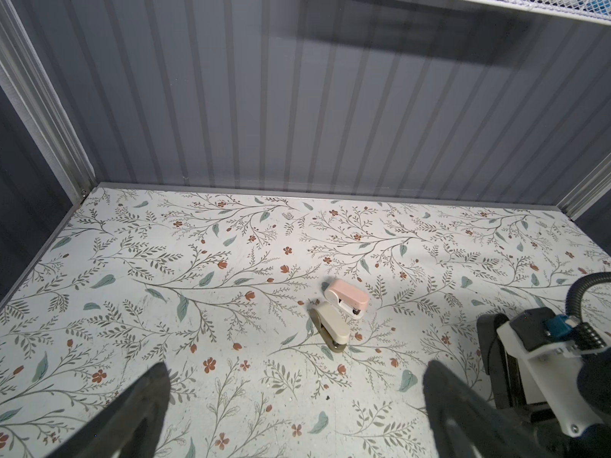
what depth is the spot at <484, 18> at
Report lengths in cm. approx. 42.3 cm
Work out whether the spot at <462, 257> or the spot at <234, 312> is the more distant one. the spot at <462, 257>
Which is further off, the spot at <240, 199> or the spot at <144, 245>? the spot at <240, 199>
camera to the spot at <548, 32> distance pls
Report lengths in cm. approx. 44.6 cm
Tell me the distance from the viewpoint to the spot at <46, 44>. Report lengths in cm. approx. 38.8 cm
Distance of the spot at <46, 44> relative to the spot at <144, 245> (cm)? approx. 32.7 cm
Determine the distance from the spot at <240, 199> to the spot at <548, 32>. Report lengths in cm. approx. 60.9 cm
